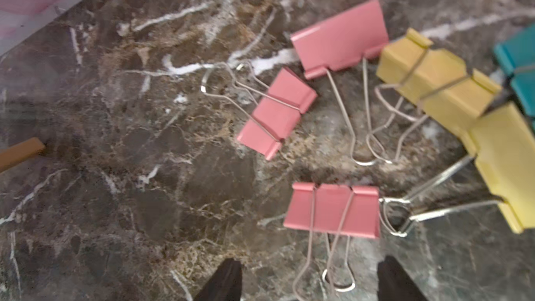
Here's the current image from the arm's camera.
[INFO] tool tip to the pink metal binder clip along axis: 47 millimetres
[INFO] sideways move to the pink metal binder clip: 14 millimetres right
